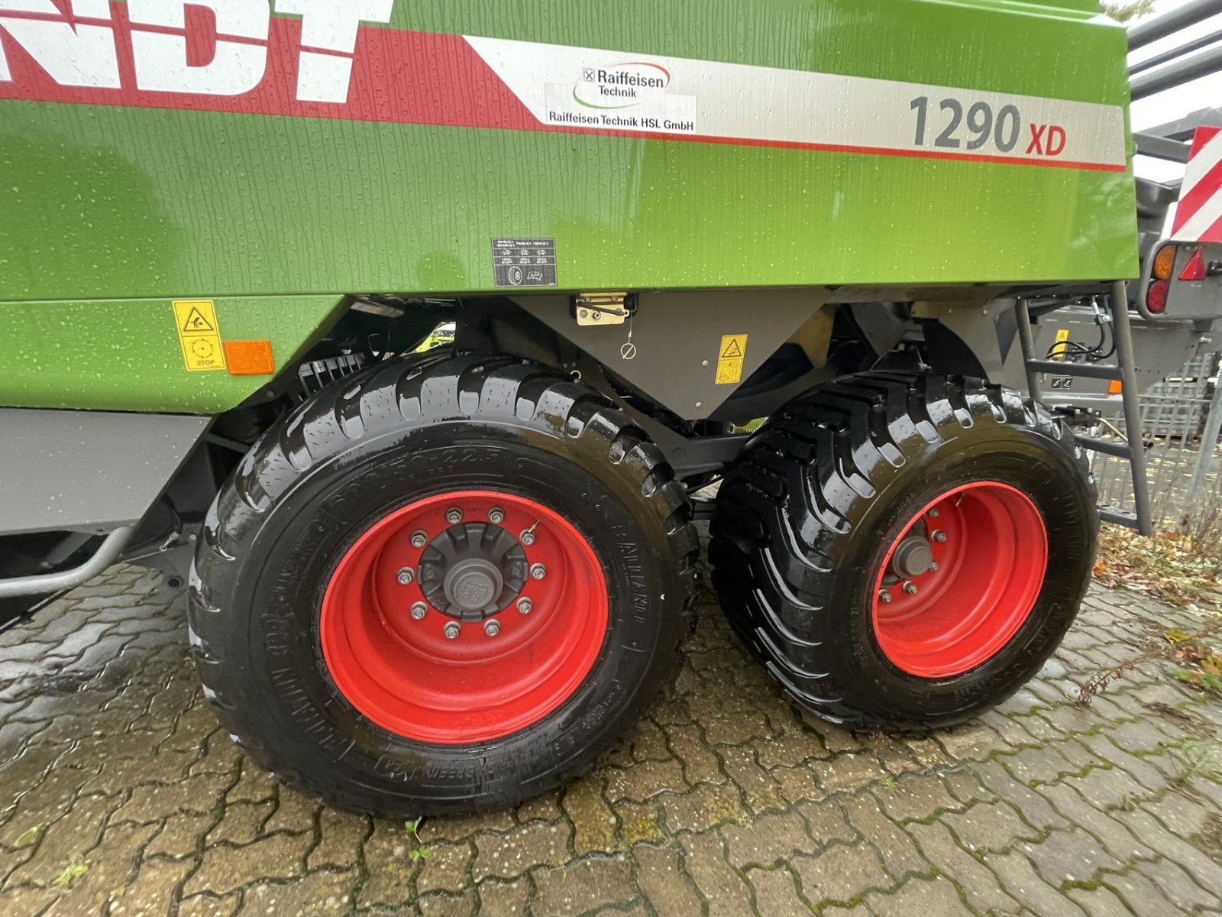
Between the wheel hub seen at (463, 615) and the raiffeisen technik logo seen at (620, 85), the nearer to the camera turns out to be the raiffeisen technik logo.
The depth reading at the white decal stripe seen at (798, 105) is 152 centimeters.
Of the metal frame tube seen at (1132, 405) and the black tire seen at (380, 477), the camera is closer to the black tire.
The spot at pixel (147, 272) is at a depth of 135 centimeters.
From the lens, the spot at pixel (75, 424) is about 145 centimeters away.
